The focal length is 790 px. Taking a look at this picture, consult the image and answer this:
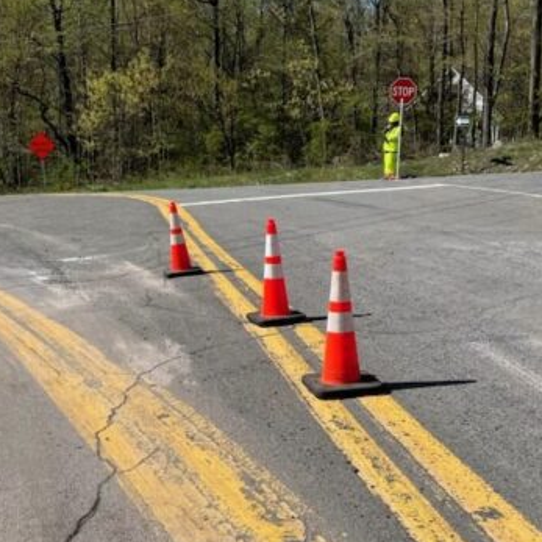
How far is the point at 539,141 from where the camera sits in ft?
73.1

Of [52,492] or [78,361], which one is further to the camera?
[78,361]

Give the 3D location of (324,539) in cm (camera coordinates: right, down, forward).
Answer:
(20, 102, 309)

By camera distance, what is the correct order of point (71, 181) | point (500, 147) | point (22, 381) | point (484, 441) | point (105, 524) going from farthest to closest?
point (71, 181) > point (500, 147) > point (22, 381) > point (484, 441) > point (105, 524)

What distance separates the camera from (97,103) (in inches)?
1493

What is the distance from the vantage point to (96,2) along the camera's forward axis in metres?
40.5

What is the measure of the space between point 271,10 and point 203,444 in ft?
137

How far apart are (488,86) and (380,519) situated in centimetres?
3288

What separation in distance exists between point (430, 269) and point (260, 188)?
11.2 m

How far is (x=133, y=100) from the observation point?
3798 cm

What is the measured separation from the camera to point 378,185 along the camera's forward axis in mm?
17113

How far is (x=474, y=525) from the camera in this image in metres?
3.13

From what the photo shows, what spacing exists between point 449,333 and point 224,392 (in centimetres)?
180

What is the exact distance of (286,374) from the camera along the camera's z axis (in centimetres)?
493

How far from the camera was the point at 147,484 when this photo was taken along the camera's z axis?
360cm

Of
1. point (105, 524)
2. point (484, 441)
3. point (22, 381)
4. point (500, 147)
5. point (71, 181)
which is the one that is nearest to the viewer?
point (105, 524)

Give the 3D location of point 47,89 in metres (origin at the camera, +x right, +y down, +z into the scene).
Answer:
(-12.31, -9.98, 42.47)

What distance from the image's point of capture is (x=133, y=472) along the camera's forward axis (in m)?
3.74

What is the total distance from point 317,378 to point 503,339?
58.0 inches

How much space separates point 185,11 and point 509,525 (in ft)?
135

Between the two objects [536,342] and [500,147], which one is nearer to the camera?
[536,342]

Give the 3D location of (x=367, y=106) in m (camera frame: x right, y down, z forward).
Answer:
(5.55, -9.42, 45.02)
